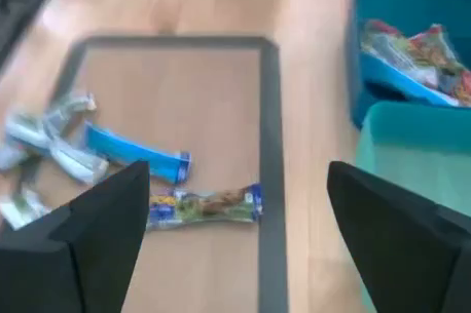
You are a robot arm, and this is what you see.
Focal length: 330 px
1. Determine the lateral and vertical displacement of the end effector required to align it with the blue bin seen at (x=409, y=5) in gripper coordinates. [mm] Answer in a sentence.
Aligning the claw with the blue bin seen at (x=409, y=5) in gripper coordinates takes 239 millimeters right and 51 millimeters up.
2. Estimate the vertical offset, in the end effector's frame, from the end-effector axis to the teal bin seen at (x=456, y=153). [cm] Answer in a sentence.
The gripper's vertical error to the teal bin seen at (x=456, y=153), expressed in its own frame, is 9 centimeters down.
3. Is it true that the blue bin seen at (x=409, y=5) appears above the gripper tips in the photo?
Yes.
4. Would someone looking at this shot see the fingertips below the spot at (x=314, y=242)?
No.
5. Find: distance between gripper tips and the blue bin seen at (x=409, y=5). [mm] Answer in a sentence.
The distance separating the blue bin seen at (x=409, y=5) from the fingertips is 415 millimeters.
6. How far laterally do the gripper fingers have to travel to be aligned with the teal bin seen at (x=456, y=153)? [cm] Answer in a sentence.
The left/right gap between the gripper fingers and the teal bin seen at (x=456, y=153) measures 25 centimeters right.
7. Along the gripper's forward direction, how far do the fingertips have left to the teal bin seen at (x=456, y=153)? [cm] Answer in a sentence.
The teal bin seen at (x=456, y=153) lies ahead of the gripper tips, along the gripper axis, by 22 centimeters.
